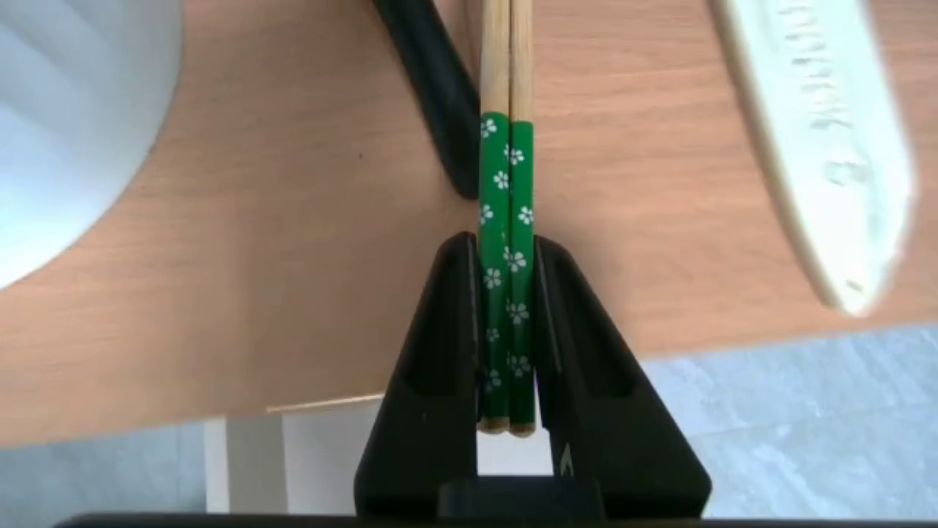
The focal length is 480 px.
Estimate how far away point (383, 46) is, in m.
0.178
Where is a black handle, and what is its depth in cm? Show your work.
Pixel: (424, 88)
Edges: (418, 102), (471, 80)
Span in the image = √((471 - 418)² + (102 - 80)²) = 57 px
True span ≈ 1.9 cm
Depth = focal length × true span / span in the image = 480 × 1.9 / 57 = 16.0 cm
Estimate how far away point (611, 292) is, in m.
0.170
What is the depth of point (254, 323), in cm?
16.3
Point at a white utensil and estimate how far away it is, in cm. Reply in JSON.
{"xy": [821, 147], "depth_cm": 17.7}
